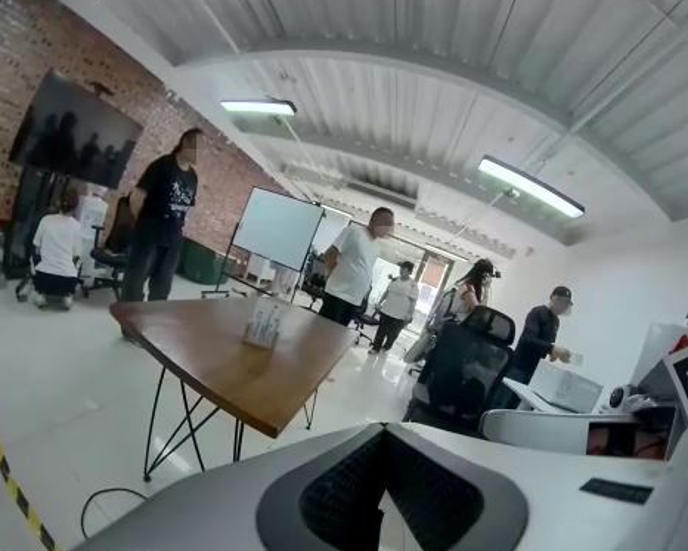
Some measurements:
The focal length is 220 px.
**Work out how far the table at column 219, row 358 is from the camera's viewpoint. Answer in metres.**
About 0.51 m.

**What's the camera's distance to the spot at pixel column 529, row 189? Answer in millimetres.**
1679 mm from the camera.

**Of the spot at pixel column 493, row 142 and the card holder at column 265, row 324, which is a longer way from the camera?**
The spot at pixel column 493, row 142 is deeper.

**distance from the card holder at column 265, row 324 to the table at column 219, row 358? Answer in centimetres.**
I get 19 cm.

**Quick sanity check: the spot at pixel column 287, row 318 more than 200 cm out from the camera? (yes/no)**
no

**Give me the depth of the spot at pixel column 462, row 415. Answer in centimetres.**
The spot at pixel column 462, row 415 sits about 105 cm away.

